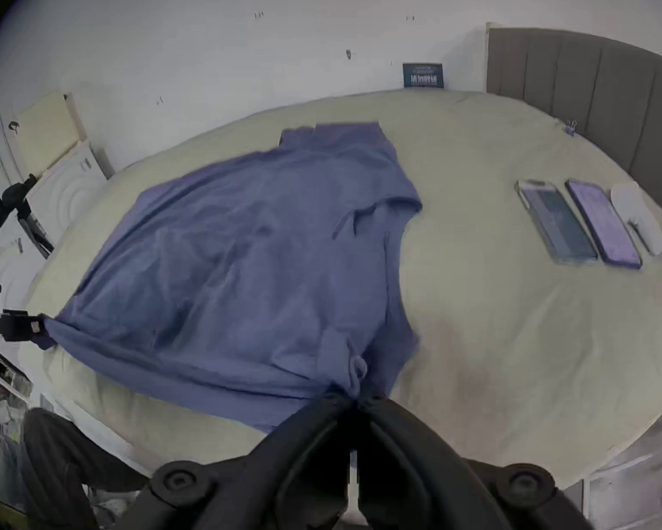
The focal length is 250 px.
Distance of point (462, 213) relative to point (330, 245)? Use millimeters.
153mm
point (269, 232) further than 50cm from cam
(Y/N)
N
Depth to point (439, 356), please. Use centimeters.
16.0cm
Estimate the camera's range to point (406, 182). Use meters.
0.281m
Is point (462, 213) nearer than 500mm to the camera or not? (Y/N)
Y
